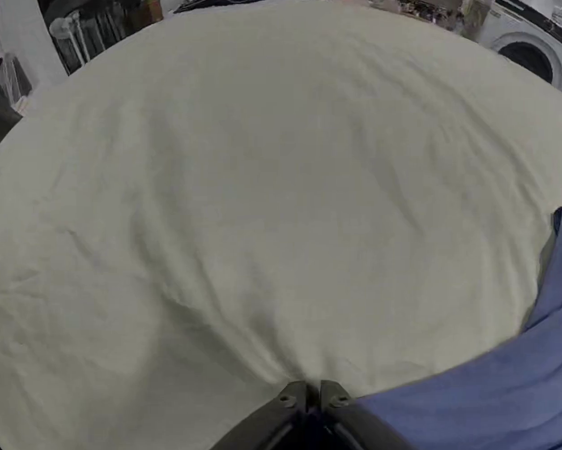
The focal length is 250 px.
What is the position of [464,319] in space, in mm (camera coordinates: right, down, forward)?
(106, 51, 114)

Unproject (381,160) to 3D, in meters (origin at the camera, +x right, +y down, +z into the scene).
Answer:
(0.070, -0.048, 0.171)

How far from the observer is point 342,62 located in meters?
0.268

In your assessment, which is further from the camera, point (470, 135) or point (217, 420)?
point (470, 135)

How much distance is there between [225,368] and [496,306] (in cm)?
16.6

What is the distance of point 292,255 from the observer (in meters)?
0.134

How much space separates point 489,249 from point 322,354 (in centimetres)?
13.4

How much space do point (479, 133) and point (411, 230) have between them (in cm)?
17.2

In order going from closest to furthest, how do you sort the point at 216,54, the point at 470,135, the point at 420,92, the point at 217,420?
the point at 217,420 < the point at 470,135 < the point at 420,92 < the point at 216,54

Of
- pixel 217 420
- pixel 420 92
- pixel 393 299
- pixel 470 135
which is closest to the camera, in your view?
pixel 217 420

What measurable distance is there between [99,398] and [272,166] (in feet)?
0.581

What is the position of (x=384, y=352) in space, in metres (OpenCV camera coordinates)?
(0.051, 0.062, 0.109)

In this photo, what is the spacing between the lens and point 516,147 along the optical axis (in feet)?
0.644

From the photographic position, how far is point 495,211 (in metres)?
0.148

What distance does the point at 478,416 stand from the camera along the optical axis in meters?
0.087

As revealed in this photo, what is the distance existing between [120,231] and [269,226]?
3.84 inches

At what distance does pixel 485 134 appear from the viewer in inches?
7.92

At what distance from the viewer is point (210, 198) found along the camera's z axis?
0.156 metres

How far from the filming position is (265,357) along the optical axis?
0.109 m

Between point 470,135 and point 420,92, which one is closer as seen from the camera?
point 470,135

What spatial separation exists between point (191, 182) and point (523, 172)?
296mm

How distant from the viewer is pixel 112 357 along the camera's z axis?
0.108m

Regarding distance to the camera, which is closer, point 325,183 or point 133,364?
point 133,364
